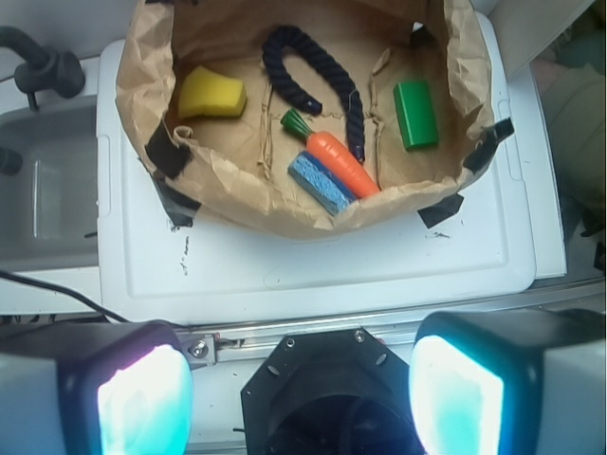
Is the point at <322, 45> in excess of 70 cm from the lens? Nope.
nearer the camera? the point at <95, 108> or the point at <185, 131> point at <185, 131>
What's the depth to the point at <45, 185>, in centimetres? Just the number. 38.2
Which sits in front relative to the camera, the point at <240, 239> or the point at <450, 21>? point at <450, 21>
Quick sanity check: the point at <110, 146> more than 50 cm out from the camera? Nope.
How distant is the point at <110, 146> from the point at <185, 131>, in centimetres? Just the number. 17.7
